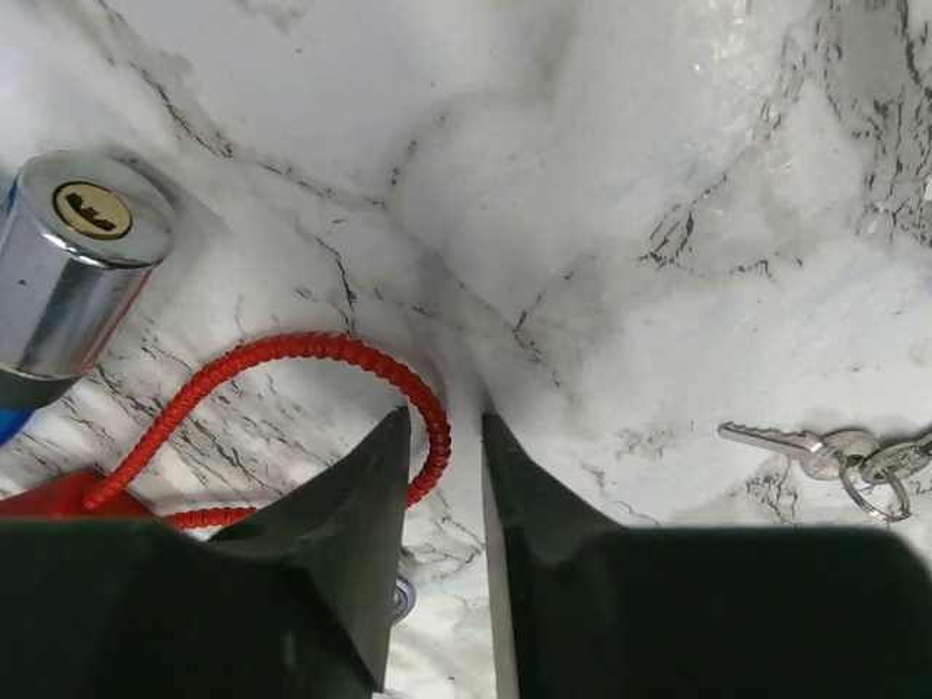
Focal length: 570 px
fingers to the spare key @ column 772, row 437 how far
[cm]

The gap is 8.8 cm.

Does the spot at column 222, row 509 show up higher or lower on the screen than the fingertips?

The spot at column 222, row 509 is lower in the image.

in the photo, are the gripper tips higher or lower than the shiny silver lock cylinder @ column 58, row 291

The gripper tips are lower in the photo.

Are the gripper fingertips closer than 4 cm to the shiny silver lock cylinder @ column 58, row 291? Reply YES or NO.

NO.

